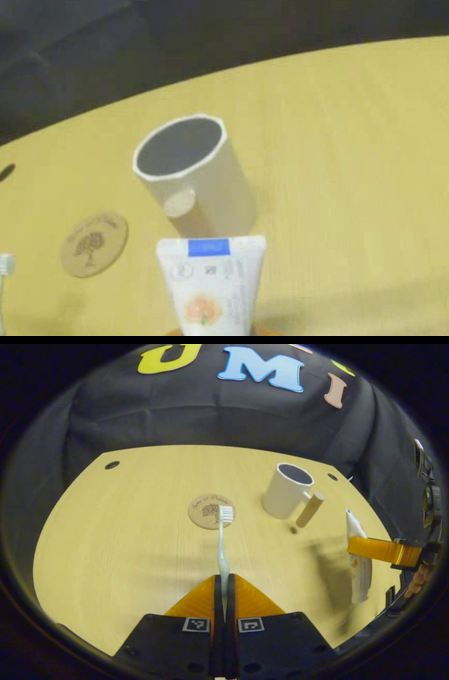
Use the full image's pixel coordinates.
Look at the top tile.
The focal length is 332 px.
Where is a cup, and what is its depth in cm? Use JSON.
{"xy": [195, 176], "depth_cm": 22.1}
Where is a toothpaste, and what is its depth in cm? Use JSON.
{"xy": [212, 315], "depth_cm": 12.2}
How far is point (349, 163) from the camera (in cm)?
29.5
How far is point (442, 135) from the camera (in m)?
0.275
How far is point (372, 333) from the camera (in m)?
0.187
